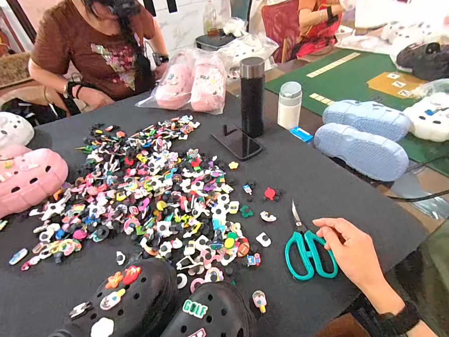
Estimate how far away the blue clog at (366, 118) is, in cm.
75.3
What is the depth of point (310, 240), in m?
0.415
